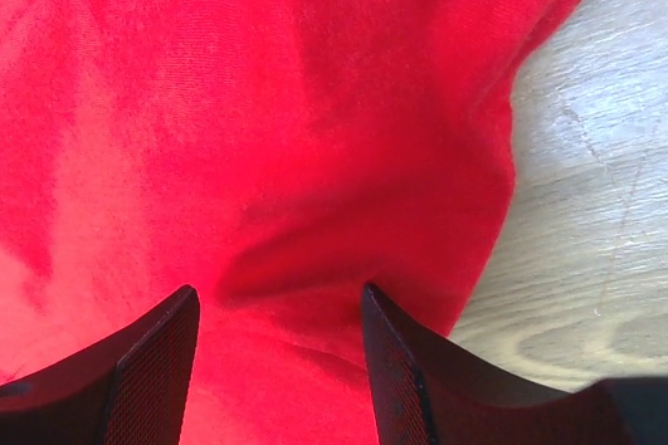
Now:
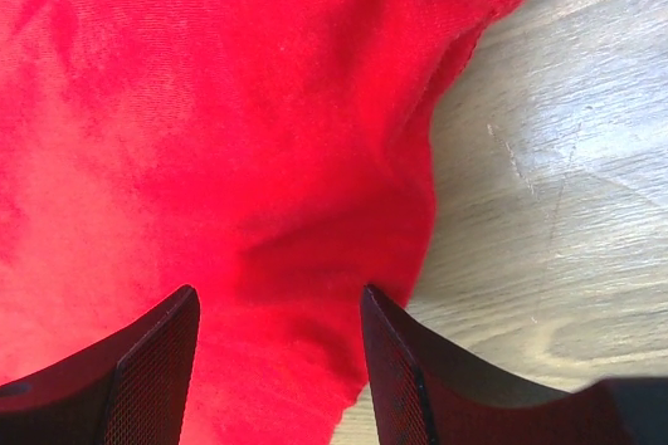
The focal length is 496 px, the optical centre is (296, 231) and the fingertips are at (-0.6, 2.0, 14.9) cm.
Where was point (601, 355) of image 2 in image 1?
out of view
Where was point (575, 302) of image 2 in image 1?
[646, 294]
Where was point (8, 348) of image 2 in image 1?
[38, 344]
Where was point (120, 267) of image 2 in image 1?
[154, 255]
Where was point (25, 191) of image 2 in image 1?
[54, 175]
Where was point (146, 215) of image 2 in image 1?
[184, 197]
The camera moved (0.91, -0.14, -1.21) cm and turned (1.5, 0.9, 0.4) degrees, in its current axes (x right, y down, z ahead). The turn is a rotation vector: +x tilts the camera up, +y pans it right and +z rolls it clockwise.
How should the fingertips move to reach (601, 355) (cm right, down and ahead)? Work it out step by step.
Same point in image 1: out of view, so can't triangulate
Depth by eye ≈ 14.1 cm
Right of the camera = (x - centre x) * depth / focal length = (601 - 296) * 14.1 / 496 = 8.7 cm
Down from the camera = (y - centre y) * depth / focal length = (355 - 231) * 14.1 / 496 = 3.5 cm
Offset = (right, down, depth) - fingertips = (8.7, 3.5, 14.1) - (-0.6, 2.0, 14.9) = (9.3, 1.5, -0.8) cm
Would closing now pinch that exact spot? no
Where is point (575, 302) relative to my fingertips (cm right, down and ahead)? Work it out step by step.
Same point in image 1: (646, 294)
Lens distortion: small
Without the rotation = (646, 294) rotated by (-1.5, -0.9, -0.4) degrees = (636, 304)
Shift in x = 636 - 575 = 61 px
Pixels from centre = 636 - 296 = 340 px
Depth = (focal length * move right - pixels from centre * move ahead) / shift = (496 * 0.91 - 340 * (-1.21)) / 61 = (451.36 - (-411.4)) / 61 = 862.76 / 61 = 14.1 cm
Right of the camera = (x - centre x) * depth / focal length = (575 - 296) * 14.1 / 496 = 7.9 cm
Down from the camera = (y - centre y) * depth / focal length = (302 - 231) * 14.1 / 496 = 2.0 cm
Offset = (right, down, depth) - fingertips = (7.9, 2.0, 14.1) - (-0.6, 2.0, 14.9) = (8.5, 0.0, -0.8) cm
Would closing now pinch that exact spot? no
